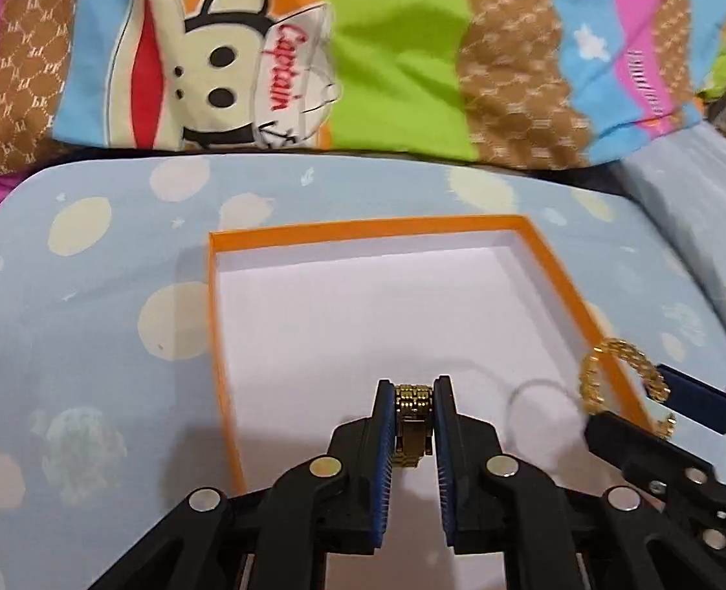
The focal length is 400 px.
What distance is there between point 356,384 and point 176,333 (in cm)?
9.9

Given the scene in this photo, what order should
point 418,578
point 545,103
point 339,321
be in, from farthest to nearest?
1. point 545,103
2. point 339,321
3. point 418,578

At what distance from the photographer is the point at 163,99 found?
0.923ft

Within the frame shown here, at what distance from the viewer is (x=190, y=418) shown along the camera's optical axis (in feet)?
0.561

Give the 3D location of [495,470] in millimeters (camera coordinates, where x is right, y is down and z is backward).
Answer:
(26, 37, -73)

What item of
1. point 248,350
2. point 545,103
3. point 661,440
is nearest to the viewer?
point 661,440

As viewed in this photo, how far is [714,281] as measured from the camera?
0.952ft

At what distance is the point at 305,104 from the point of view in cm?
33.6

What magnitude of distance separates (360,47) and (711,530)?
1.343 feet

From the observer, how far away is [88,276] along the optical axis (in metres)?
0.201

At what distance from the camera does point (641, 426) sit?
0.177 metres

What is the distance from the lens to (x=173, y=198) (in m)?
0.248

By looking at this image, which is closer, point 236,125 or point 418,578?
point 418,578

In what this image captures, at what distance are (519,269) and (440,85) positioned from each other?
0.726 feet

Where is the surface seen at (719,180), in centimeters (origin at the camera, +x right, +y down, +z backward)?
(56.6, -18.6, -42.7)

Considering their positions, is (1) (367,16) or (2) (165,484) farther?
(1) (367,16)

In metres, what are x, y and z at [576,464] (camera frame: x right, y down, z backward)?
(0.117, 0.097, -0.186)

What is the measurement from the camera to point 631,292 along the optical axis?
0.281m

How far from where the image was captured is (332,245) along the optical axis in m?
0.231

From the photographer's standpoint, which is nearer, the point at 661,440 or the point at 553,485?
the point at 553,485

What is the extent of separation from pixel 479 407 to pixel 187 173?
0.252 m

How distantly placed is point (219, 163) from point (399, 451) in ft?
0.801

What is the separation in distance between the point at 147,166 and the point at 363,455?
0.276 metres
